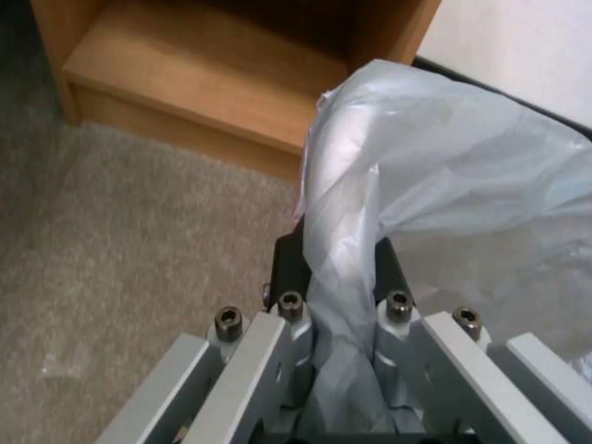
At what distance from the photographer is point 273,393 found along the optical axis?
3.24 inches

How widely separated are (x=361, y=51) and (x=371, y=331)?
44.2 cm

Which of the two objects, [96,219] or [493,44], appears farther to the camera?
[493,44]

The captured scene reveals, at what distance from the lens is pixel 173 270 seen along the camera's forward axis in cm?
38.4

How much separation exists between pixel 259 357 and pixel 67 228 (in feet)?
1.283

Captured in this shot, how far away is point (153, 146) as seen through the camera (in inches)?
17.46

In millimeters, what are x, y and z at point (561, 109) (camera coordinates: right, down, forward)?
(656, -209, 758)

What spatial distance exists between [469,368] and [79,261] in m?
0.407

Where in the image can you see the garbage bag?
(450,187)

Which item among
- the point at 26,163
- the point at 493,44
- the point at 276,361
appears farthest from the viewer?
the point at 493,44

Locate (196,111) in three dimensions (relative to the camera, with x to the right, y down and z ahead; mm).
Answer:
(-131, -110, 416)

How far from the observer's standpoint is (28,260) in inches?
13.54

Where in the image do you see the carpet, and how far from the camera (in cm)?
(122, 249), 37.7 cm

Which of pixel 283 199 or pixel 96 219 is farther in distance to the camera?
pixel 283 199

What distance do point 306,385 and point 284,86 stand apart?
0.431m

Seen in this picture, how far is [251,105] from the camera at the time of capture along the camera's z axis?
448 mm

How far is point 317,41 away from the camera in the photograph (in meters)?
0.558

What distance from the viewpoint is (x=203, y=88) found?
43.5 centimetres

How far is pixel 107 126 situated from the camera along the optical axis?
0.435m
